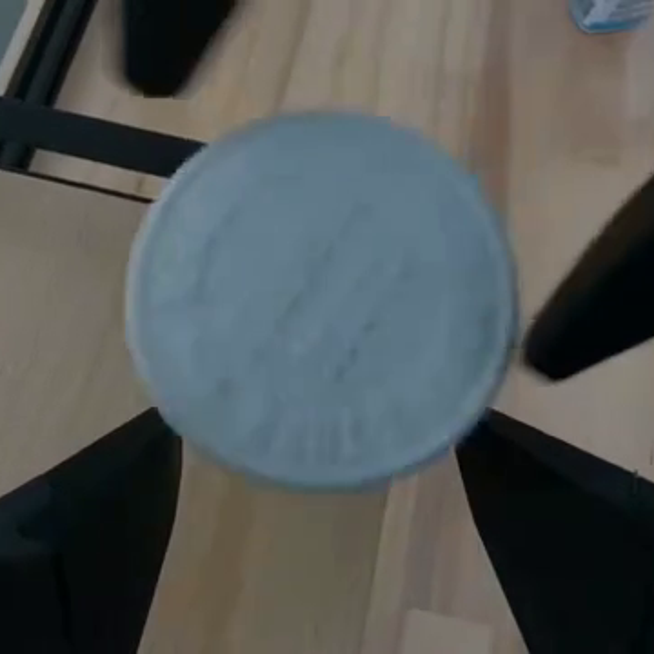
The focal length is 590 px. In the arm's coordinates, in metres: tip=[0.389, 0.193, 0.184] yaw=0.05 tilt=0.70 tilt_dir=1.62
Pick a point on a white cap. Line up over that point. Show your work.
White cap: pixel (320, 306)
Spot straight below the gripper: (332, 435)
Error right in the picture: about -0.006 m
Error up in the picture: about 0.005 m
Picture right, in the arm's axes = (cos(yaw), sin(yaw)) = (cos(0.05), sin(0.05)) = (0.999, 0.050)
Picture up, in the arm's axes = (-sin(yaw), cos(yaw)) = (-0.050, 0.999)
Move = error right * picture right + error up * picture up = -0.006 * (0.999, 0.050) + 0.005 * (-0.050, 0.999) = (-0.006, 0.005) m
Goal = tip + move = (0.389, 0.193) + (-0.006, 0.005) = (0.383, 0.198) m
Length of the move = sqrt((-0.006)^2 + 0.005^2) = 0.008 m
Already lined up (within 0.02 m)? 0.008 < 0.02, so yes
